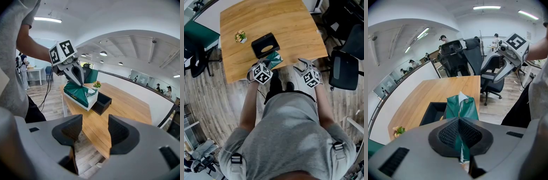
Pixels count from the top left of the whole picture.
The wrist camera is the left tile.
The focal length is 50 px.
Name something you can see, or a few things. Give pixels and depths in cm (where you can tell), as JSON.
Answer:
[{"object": "box", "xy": [102, 101], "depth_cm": 44.1}, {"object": "plank floor", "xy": [86, 154]}, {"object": "pack", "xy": [78, 93], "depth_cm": 21.7}]

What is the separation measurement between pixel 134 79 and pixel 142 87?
5.934 meters

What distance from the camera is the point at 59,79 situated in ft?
11.203

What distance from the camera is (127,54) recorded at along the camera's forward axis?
3.983 m

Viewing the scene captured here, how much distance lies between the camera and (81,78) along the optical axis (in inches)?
9.58

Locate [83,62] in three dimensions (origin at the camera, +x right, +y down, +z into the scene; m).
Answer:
(-0.812, -3.014, 5.551)

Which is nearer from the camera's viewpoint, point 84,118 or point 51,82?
point 84,118

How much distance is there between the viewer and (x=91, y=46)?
171.13 inches

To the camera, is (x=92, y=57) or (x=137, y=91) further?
(x=92, y=57)

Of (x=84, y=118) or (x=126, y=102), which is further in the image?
(x=126, y=102)

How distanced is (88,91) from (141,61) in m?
6.817

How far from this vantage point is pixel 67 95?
0.238m

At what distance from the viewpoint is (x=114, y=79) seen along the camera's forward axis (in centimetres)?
110.7

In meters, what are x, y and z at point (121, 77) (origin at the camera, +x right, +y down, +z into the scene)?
(0.660, -0.263, 0.974)

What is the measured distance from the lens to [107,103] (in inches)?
12.78

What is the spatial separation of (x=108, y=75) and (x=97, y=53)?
217.92 inches

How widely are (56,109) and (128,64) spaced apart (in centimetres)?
692.2

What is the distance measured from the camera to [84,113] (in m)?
0.340
